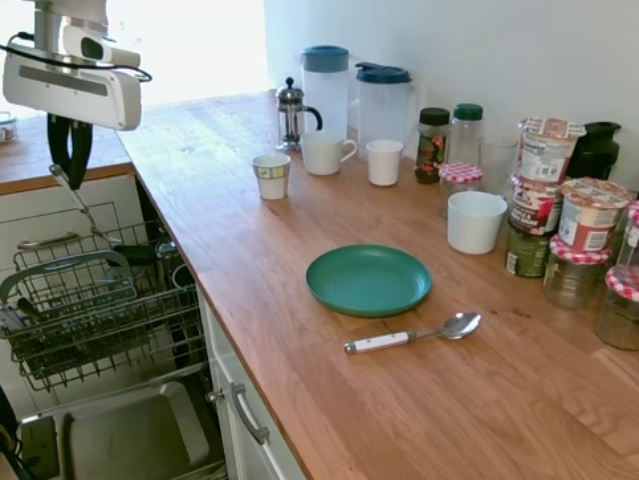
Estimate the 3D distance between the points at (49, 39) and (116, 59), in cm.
8.4
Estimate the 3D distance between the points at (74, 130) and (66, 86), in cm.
5.6
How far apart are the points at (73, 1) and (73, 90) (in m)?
0.11
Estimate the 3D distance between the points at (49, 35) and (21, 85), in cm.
10.2
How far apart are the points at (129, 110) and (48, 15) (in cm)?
13.9
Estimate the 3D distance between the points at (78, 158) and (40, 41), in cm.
15.0
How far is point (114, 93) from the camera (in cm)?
66.2
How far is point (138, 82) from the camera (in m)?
0.69
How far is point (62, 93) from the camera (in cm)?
69.0
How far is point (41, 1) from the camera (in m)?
0.63
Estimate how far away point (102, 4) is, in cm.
66.8
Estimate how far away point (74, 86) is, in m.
0.68
